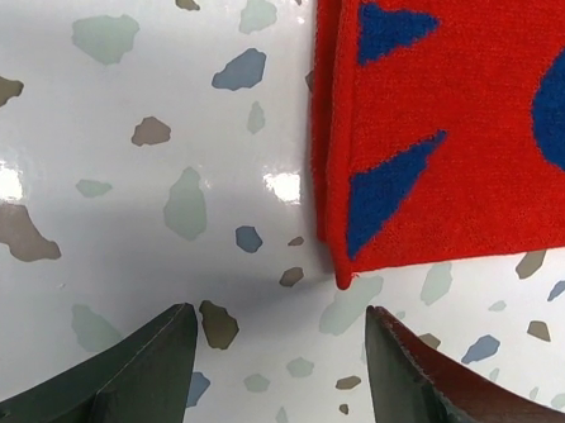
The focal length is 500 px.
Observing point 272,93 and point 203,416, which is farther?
point 203,416

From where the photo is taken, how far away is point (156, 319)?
0.128 metres

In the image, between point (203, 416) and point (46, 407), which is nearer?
point (46, 407)

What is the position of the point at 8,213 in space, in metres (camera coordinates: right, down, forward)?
(-0.071, 0.001, 0.130)

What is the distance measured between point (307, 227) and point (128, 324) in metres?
0.062

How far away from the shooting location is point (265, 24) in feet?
0.441

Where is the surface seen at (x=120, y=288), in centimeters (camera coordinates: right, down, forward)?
(-4.7, 2.2, 14.6)

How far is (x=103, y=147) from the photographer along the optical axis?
0.433 feet

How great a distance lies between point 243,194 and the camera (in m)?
0.148

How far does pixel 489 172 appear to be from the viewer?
163mm

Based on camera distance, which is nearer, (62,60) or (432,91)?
(62,60)

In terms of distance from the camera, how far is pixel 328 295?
16.9cm

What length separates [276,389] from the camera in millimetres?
175

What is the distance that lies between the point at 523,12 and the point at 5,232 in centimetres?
16.1

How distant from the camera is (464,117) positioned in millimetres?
154

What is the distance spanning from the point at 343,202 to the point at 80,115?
0.076m

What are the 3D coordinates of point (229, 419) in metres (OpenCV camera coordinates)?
(-0.019, 0.074, 0.173)

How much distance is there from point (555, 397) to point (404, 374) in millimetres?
185

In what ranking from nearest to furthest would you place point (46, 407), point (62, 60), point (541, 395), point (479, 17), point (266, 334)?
point (46, 407), point (62, 60), point (479, 17), point (266, 334), point (541, 395)

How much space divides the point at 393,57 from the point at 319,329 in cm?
9.3

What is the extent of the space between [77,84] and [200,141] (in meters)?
0.033

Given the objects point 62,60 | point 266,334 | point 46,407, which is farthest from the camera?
point 266,334

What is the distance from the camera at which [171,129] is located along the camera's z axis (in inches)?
5.34
